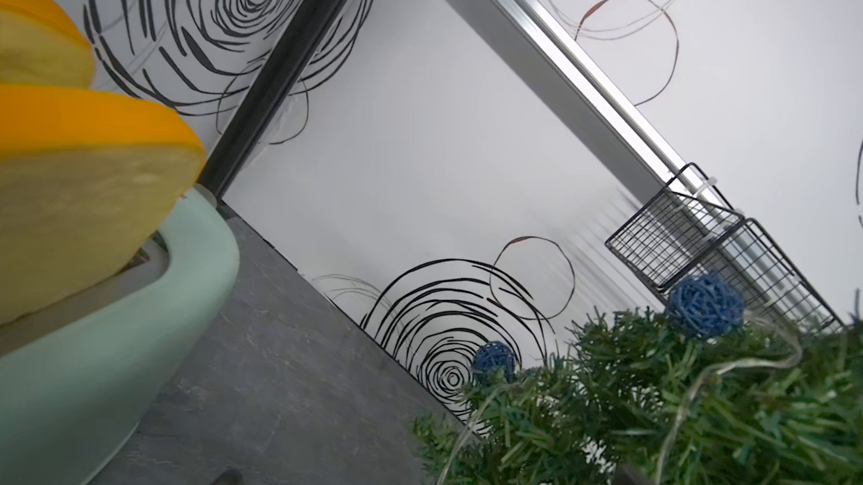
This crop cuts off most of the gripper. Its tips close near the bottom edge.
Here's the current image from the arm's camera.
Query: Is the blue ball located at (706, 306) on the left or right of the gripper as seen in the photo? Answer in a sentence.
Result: For alignment with the blue ball located at (706, 306), the direction of travel is right.
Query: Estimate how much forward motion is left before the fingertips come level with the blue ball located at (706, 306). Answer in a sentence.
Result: The approach depth from the fingertips to the blue ball located at (706, 306) is about 3.7 inches.
